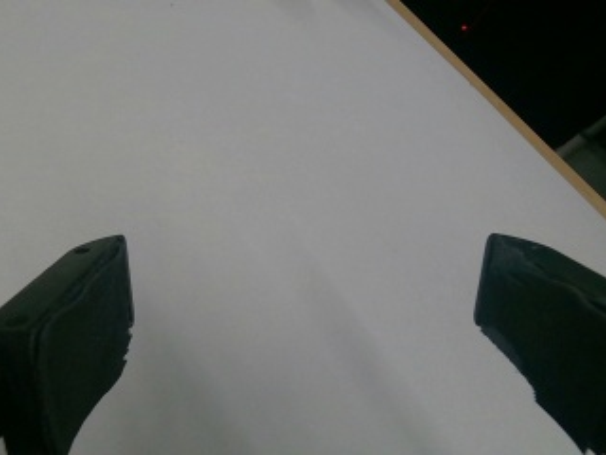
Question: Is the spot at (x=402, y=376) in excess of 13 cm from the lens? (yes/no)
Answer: Yes.

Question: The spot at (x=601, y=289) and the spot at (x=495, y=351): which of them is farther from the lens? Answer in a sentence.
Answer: The spot at (x=495, y=351) is the more distant one.

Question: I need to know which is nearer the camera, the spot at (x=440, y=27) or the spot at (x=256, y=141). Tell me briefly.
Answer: The spot at (x=256, y=141), I think.

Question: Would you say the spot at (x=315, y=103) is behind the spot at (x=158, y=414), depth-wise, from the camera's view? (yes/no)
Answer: Yes.

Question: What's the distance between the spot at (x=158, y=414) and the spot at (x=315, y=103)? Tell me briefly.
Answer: Around 20.7 cm, point to point.

